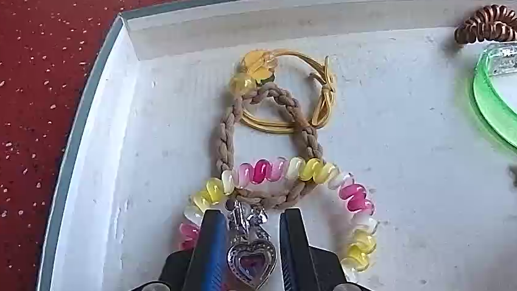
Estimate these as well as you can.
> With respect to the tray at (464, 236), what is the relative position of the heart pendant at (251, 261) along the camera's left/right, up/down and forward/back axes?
8.3 cm left, 0.4 cm down, 0.2 cm back
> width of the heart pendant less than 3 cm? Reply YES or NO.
YES
